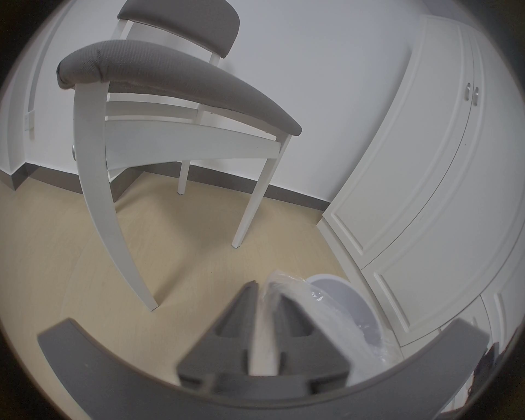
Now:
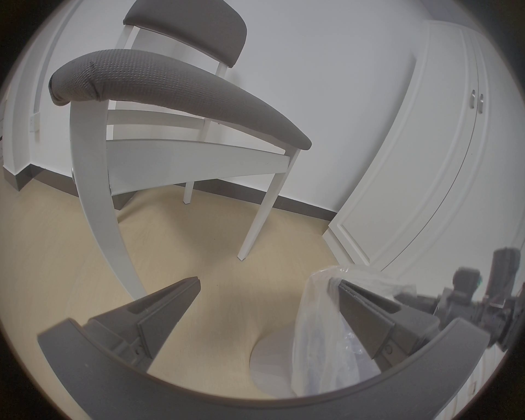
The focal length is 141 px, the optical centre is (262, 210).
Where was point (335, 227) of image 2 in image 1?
[329, 216]
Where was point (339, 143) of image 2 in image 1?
[332, 134]
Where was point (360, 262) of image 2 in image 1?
[353, 250]
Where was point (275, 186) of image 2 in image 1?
[266, 174]
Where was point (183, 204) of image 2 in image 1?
[177, 195]
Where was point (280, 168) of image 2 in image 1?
[272, 154]
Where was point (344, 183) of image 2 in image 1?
[337, 174]
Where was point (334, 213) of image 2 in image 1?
[327, 203]
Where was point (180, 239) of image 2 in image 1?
[175, 228]
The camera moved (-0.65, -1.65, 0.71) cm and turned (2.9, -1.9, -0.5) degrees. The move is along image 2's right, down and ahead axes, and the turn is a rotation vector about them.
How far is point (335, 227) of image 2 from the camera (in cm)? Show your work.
Match in image 1: (329, 216)
Lens distortion: too large to triangulate
Depth ≈ 77.0 cm
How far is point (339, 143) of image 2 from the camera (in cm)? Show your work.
Match in image 1: (332, 134)
Lens distortion: too large to triangulate
Depth ≈ 72.5 cm
